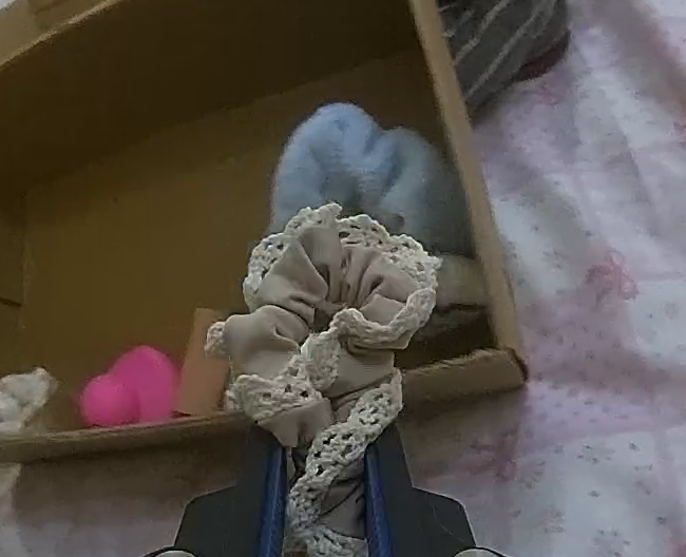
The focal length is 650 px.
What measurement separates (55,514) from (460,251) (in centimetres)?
23.0

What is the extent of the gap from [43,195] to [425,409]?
0.28 m

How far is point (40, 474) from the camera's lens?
0.990 ft

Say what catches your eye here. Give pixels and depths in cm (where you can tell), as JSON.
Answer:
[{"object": "beige lace-trimmed scrunchie", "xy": [331, 320]}, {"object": "blue fluffy scrunchie", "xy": [374, 177], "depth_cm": 23.3}]

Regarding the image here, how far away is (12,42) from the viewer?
1.318 ft

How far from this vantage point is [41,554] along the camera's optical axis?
27.4 cm

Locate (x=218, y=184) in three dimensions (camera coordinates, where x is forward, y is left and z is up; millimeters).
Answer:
(334, 65, 50)

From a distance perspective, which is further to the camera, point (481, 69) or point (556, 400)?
point (481, 69)

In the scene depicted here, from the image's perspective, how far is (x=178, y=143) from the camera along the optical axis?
1.154ft

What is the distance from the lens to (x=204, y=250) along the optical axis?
0.33 m

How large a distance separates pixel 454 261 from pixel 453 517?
141 millimetres

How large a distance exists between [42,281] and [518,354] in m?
0.29

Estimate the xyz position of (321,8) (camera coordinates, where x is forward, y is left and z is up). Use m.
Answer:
(0.280, 0.009, 0.123)

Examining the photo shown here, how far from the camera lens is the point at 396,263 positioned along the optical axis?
122mm

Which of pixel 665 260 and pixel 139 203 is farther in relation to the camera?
pixel 139 203

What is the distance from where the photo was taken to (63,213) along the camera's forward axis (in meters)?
0.37

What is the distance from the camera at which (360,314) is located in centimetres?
11.6

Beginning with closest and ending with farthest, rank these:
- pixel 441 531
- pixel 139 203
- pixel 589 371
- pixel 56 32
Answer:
1. pixel 441 531
2. pixel 589 371
3. pixel 56 32
4. pixel 139 203
